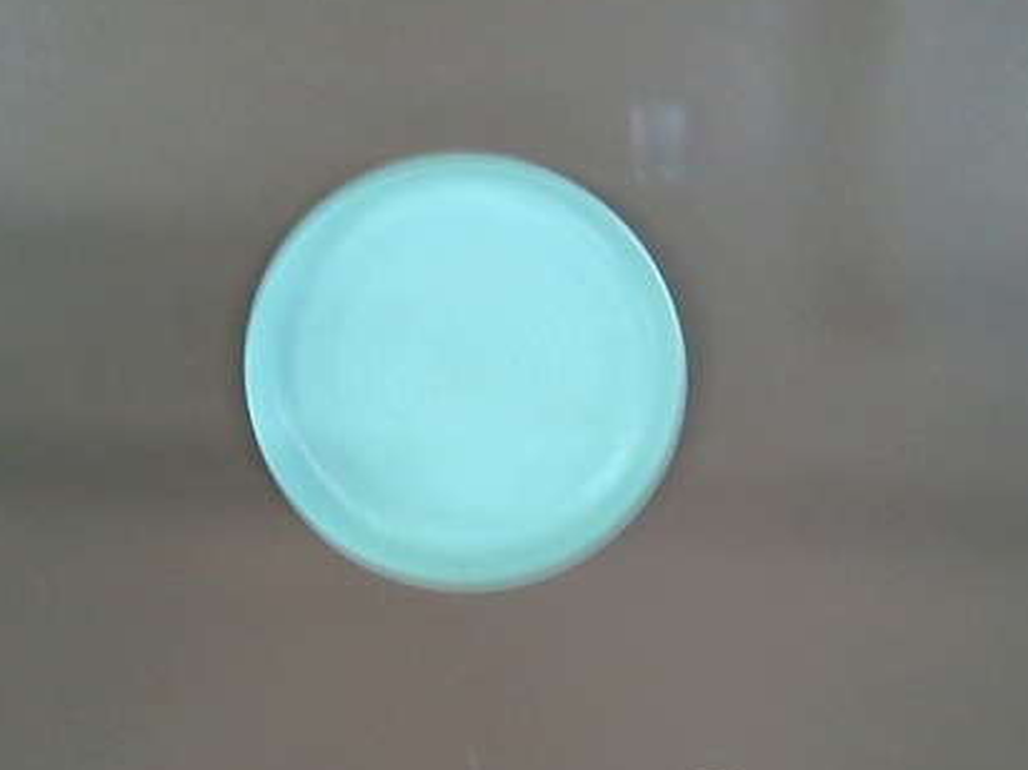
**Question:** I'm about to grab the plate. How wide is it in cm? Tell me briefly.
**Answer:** Just about 18.8 cm.

